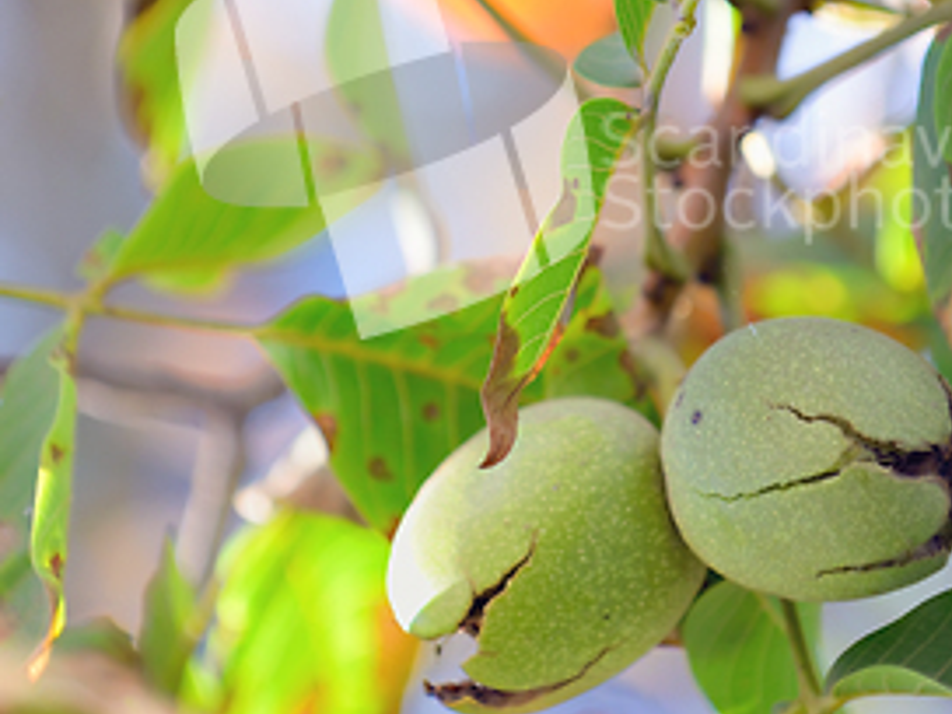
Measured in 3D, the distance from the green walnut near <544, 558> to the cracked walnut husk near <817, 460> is 4.1 cm.
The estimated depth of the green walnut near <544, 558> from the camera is 27.3 cm.
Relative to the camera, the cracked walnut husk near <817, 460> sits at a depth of 26.5 cm.
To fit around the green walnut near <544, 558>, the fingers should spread 3.9 cm.
